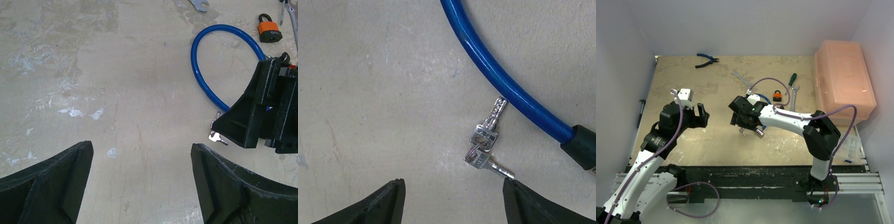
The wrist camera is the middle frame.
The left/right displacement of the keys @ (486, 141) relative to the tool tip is 0.024 meters right.
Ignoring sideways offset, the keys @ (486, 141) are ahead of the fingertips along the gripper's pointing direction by 0.049 meters.
